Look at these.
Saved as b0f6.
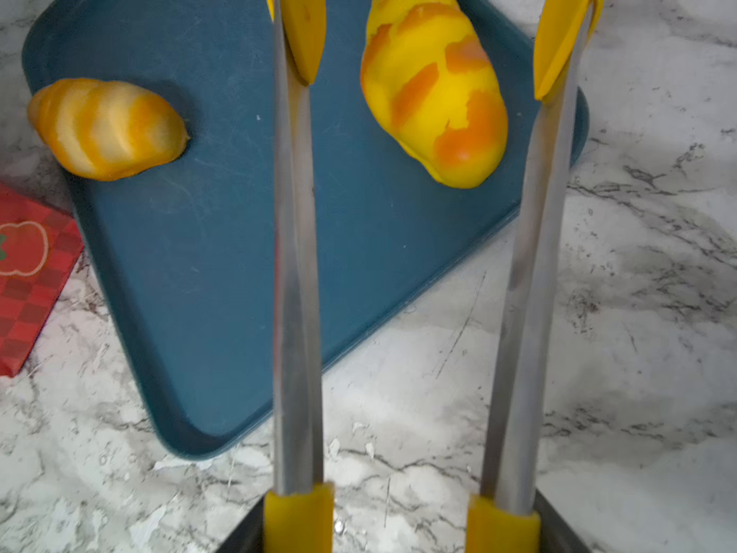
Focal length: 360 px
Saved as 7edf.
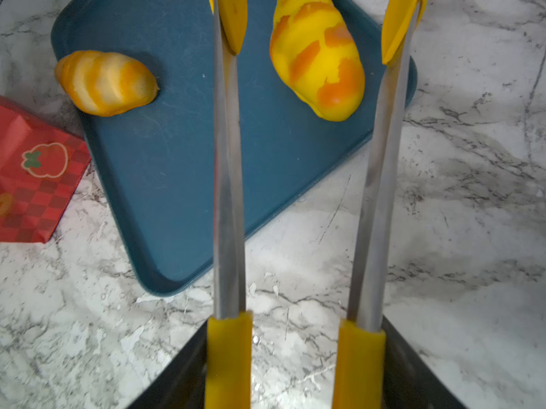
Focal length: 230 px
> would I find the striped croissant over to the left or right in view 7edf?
left
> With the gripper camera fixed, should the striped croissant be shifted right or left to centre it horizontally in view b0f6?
right
